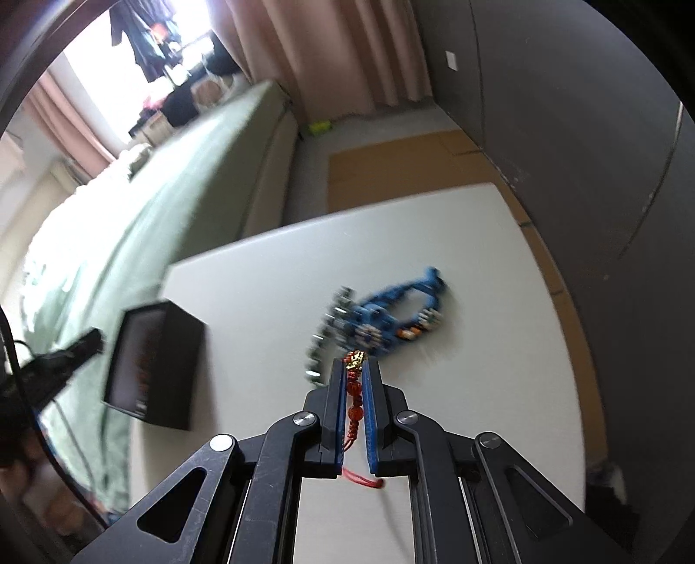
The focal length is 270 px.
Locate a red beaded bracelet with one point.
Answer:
(354,401)

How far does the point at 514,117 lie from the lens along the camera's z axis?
52.8cm

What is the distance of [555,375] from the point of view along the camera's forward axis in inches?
5.40

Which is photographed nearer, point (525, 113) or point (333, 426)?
point (333, 426)

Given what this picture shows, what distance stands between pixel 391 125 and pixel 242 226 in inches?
39.69

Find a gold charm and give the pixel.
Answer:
(356,361)

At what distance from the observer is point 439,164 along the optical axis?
0.900 metres

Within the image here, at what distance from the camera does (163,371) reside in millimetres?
188

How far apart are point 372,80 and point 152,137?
142.6 cm

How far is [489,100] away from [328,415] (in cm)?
99.8

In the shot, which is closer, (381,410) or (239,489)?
(239,489)

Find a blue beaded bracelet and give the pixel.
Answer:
(391, 316)

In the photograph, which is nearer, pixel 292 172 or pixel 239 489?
pixel 239 489

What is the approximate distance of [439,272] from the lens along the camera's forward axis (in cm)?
20.5

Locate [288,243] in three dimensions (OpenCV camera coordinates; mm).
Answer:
(-67, -59, 276)

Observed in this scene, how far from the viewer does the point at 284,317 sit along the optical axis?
232 mm

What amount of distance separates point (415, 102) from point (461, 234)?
1495mm

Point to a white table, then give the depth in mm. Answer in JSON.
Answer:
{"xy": [456, 260], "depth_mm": 205}

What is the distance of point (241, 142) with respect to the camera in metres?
0.635

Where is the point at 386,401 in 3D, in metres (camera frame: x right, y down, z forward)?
(0.012, 0.035, 0.085)

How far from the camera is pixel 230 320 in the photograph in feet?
0.820
